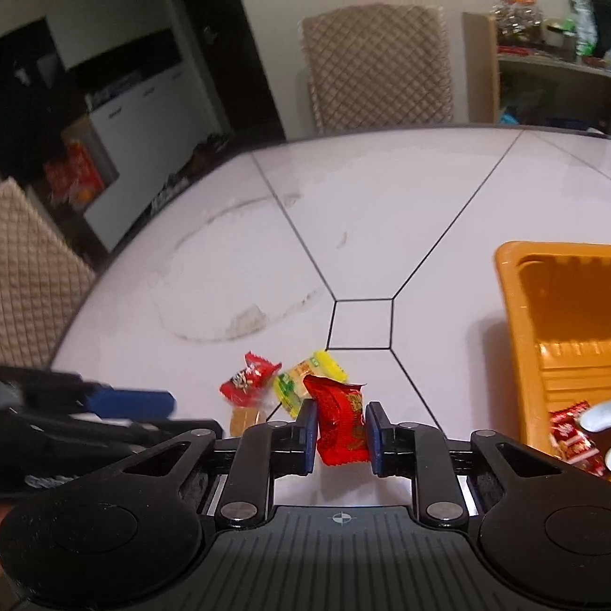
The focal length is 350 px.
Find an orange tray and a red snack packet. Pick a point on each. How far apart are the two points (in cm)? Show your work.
Orange tray: at (586, 308), depth ≈ 18.6 cm
Red snack packet: at (340, 444), depth ≈ 12.6 cm
Offset in the image plane ≈ 16.7 cm
Depth offset = 18.6 − 12.6 = 6.0 cm
Distance = √(offset in the image plane² + depth offset²) = √(16.7² + 6.0²) = 17.7 cm
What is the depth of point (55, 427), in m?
0.091
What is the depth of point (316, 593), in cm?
3.8
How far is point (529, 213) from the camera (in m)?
0.298
